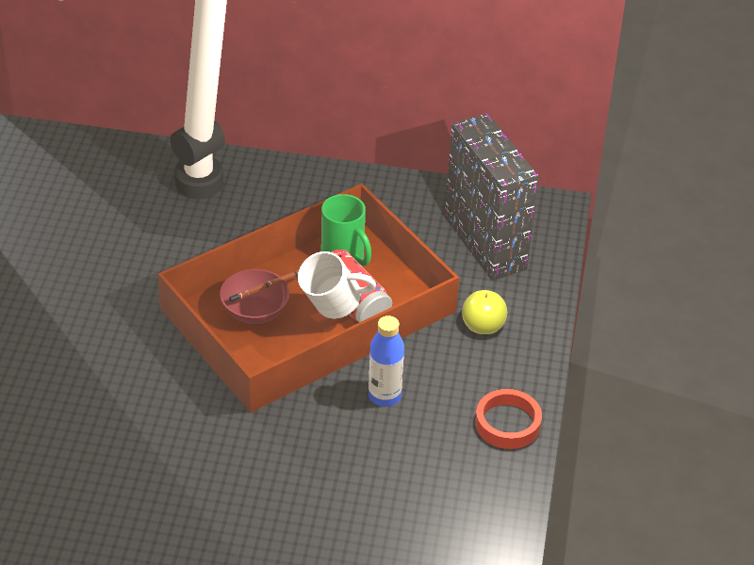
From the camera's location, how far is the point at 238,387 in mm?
2794

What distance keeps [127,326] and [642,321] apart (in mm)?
1305

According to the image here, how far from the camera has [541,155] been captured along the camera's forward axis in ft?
11.063

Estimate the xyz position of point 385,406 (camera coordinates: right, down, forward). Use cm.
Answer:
(1.2, 18.4, 281.2)

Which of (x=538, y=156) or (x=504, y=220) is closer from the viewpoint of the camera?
(x=504, y=220)

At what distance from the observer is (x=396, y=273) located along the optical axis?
301.2 cm

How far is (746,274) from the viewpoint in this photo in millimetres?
3948

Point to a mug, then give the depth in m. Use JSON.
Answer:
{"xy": [332, 284], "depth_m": 2.905}

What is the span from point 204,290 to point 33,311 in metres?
0.266

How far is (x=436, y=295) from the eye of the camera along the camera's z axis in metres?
2.899

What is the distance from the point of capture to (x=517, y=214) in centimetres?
293.0

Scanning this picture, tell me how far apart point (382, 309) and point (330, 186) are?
1.097 feet

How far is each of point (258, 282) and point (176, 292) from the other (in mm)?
153

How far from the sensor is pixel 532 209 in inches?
115.71

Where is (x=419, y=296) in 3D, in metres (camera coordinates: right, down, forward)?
(0.065, 0.021, 2.875)

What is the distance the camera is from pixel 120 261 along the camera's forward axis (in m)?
3.015

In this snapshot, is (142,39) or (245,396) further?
(142,39)

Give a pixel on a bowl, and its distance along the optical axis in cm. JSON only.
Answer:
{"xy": [256, 301], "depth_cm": 295.1}

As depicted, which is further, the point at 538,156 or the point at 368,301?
the point at 538,156
